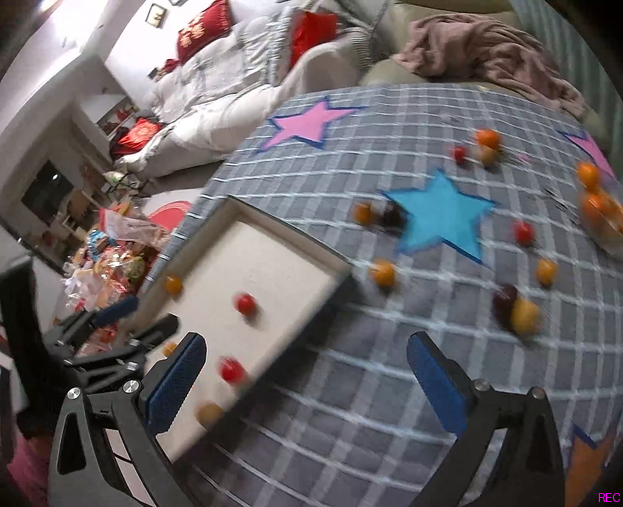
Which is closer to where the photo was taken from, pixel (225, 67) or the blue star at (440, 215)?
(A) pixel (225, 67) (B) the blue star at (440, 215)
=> (B) the blue star at (440, 215)
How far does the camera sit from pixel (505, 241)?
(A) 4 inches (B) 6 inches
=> (B) 6 inches
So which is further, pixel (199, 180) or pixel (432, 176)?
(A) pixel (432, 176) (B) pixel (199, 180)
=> (B) pixel (199, 180)
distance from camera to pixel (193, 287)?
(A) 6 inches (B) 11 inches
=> (B) 11 inches
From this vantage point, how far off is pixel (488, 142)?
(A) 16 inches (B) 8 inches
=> (B) 8 inches
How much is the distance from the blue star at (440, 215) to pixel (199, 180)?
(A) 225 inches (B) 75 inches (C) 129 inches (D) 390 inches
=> (B) 75 inches
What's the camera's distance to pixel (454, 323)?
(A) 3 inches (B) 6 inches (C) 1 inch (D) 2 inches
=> (B) 6 inches
